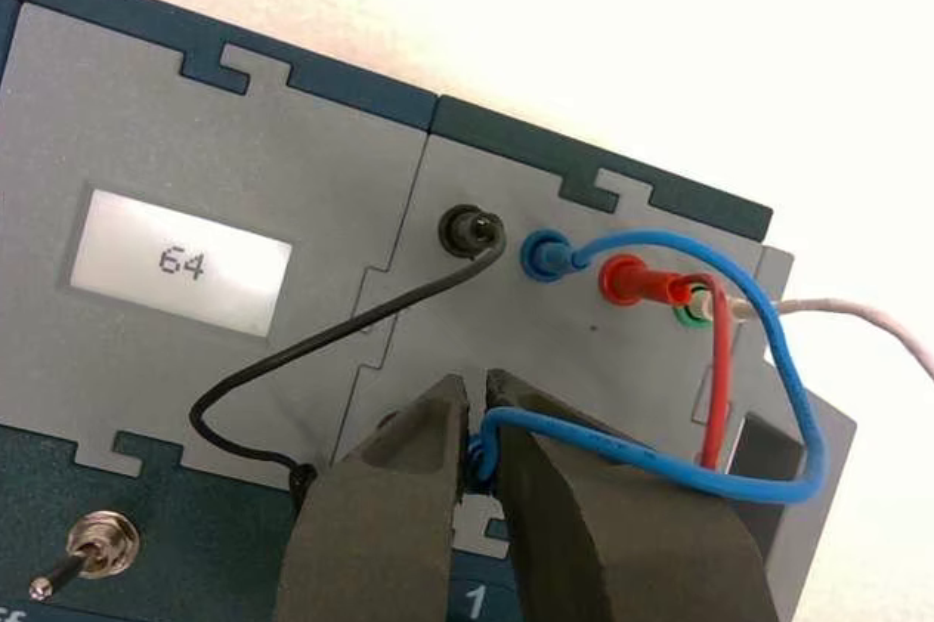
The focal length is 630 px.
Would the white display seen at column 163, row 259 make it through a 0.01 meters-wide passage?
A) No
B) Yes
A)
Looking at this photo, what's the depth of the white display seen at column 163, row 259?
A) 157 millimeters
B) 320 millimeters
A)
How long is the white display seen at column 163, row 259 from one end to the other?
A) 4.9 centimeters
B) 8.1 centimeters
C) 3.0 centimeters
A)
